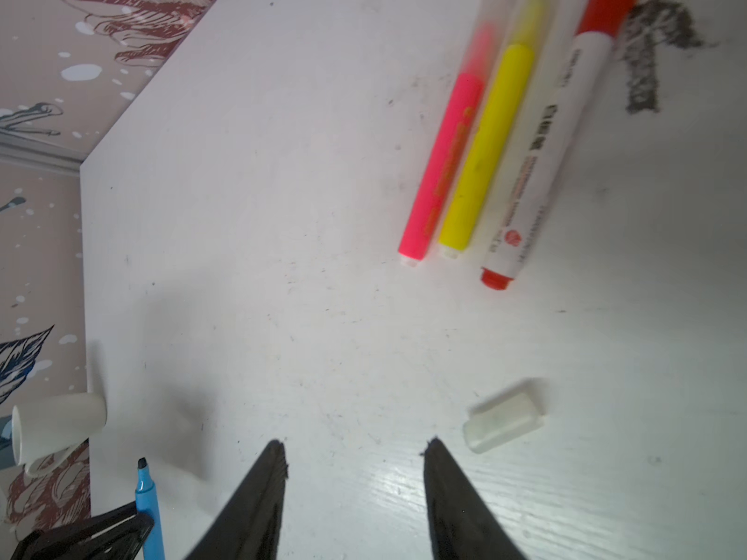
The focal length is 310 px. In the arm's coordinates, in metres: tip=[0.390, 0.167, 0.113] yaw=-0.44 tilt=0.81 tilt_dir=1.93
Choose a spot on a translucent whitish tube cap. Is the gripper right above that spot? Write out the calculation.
Translucent whitish tube cap: pixel (503, 423)
Where the gripper would land: (463, 384)
Error right in the picture ≈ 0.022 m
Error up in the picture ≈ -0.012 m
Picture right, in the arm's axes = (cos(yaw), sin(yaw)) = (cos(-0.44), sin(-0.44)) = (0.905, -0.426)
Picture up, in the arm's axes = (-sin(yaw), cos(yaw)) = (0.426, 0.905)
Move = error right · picture right + error up · picture up = 0.022 · (0.905, -0.426) + (-0.012) · (0.426, 0.905) = (0.015, -0.020) m
New position = tip + move = (0.390, 0.167) + (0.015, -0.020) = (0.405, 0.147) m
Distance to move = √(0.015² + (-0.020)²) = 0.025 m
Lined up (within 0.02 m)? 0.025 ≥ 0.02, so no
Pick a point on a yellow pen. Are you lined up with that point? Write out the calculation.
Yellow pen: pixel (519, 57)
Where the gripper would land: (463, 384)
Error right in the picture ≈ 0.035 m
Error up in the picture ≈ 0.151 m
Picture right, in the arm's axes = (cos(yaw), sin(yaw)) = (cos(-0.44), sin(-0.44)) = (0.905, -0.426)
Picture up, in the arm's axes = (-sin(yaw), cos(yaw)) = (0.426, 0.905)
Move = error right · picture right + error up · picture up = 0.035 · (0.905, -0.426) + 0.151 · (0.426, 0.905) = (0.096, 0.122) m
New position = tip + move = (0.390, 0.167) + (0.096, 0.122) = (0.486, 0.289) m
Distance to move = √(0.096² + 0.122²) = 0.155 m
Lined up (within 0.02 m)? 0.155 ≥ 0.02, so no
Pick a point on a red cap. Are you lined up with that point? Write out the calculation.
Red cap: pixel (491, 278)
Where the gripper would land: (463, 384)
Error right in the picture ≈ 0.020 m
Error up in the picture ≈ 0.055 m
Picture right, in the arm's axes = (cos(yaw), sin(yaw)) = (cos(-0.44), sin(-0.44)) = (0.905, -0.426)
Picture up, in the arm's axes = (-sin(yaw), cos(yaw)) = (0.426, 0.905)
Move = error right · picture right + error up · picture up = 0.020 · (0.905, -0.426) + 0.055 · (0.426, 0.905) = (0.042, 0.041) m
New position = tip + move = (0.390, 0.167) + (0.042, 0.041) = (0.432, 0.208) m
Distance to move = √(0.042² + 0.041²) = 0.059 m
Lined up (within 0.02 m)? 0.059 ≥ 0.02, so no
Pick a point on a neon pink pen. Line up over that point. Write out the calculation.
Neon pink pen: pixel (488, 36)
Where the gripper would land: (463, 384)
Error right in the picture ≈ 0.018 m
Error up in the picture ≈ 0.174 m
Picture right, in the arm's axes = (cos(yaw), sin(yaw)) = (cos(-0.44), sin(-0.44)) = (0.905, -0.426)
Picture up, in the arm's axes = (-sin(yaw), cos(yaw)) = (0.426, 0.905)
Move = error right · picture right + error up · picture up = 0.018 · (0.905, -0.426) + 0.174 · (0.426, 0.905) = (0.090, 0.150) m
New position = tip + move = (0.390, 0.167) + (0.090, 0.150) = (0.480, 0.317) m
Distance to move = √(0.090² + 0.150²) = 0.175 m
Lined up before moving (within 0.02 m)? 0.175 ≥ 0.02, so no
